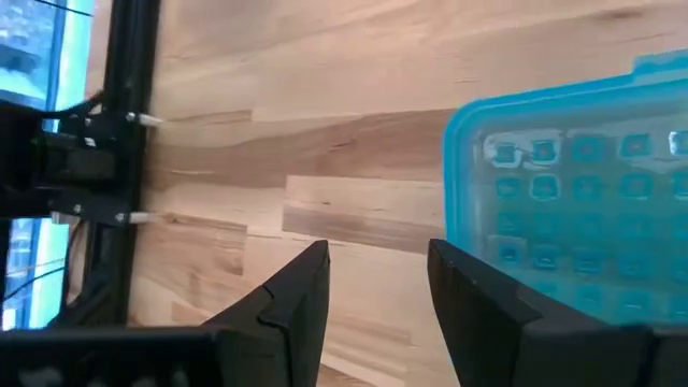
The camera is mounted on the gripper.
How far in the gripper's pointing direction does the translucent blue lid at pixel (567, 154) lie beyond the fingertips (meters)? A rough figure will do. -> 0.07 m forward.
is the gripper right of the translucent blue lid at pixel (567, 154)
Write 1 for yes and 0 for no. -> 0
